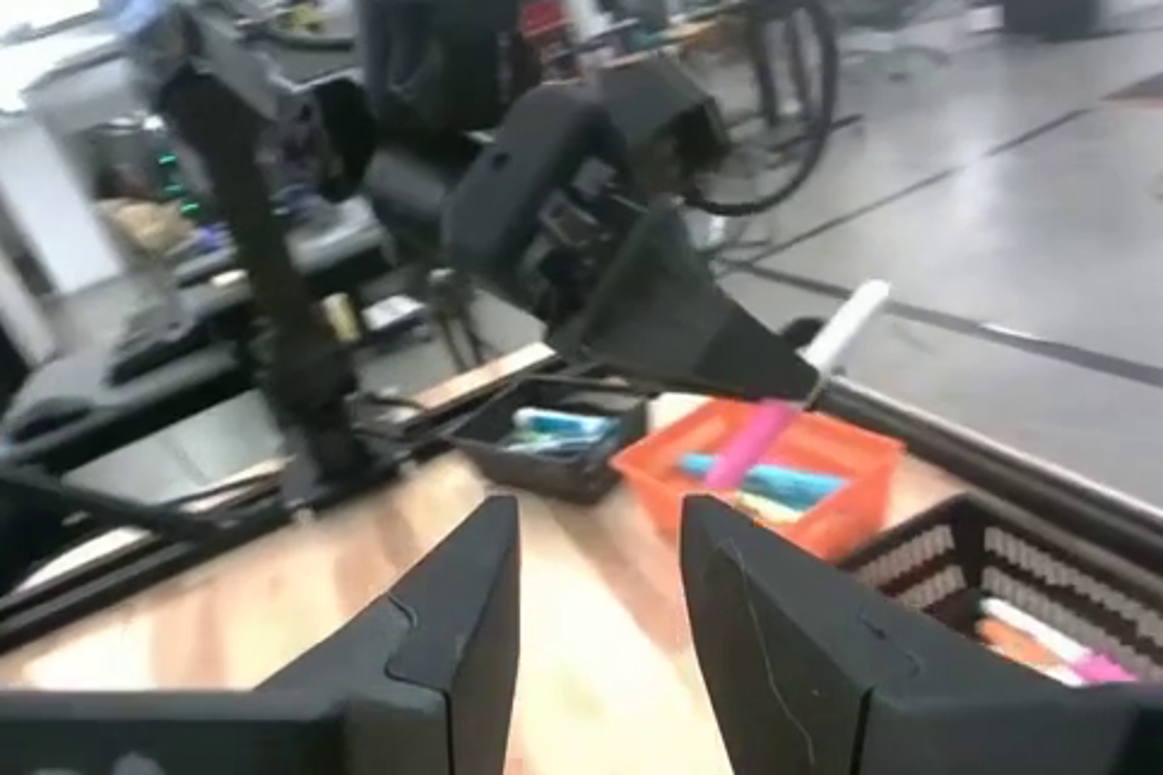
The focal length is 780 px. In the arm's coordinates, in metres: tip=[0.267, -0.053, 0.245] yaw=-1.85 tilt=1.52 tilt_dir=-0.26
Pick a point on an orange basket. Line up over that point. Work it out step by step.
Orange basket: at (824, 446)
Spot straight below the gripper: below the picture
Error right in the picture ≈ 0.126 m
Error up in the picture ≈ 0.351 m
Picture right, in the arm's axes = (cos(yaw), sin(yaw)) = (cos(-1.85), sin(-1.85)) = (-0.276, -0.961)
Picture up, in the arm's axes = (-sin(yaw), cos(yaw)) = (0.961, -0.276)
Move = error right * picture right + error up * picture up = 0.126 * (-0.276, -0.961) + 0.351 * (0.961, -0.276) = (0.303, -0.218) m
Target = tip + move = (0.267, -0.053) + (0.303, -0.218) = (0.570, -0.271) m
Distance to move = sqrt(0.303^2 + (-0.218)^2) = 0.373 m
Lined up to begin with (within 0.02 m)? 0.373 >= 0.02, so no
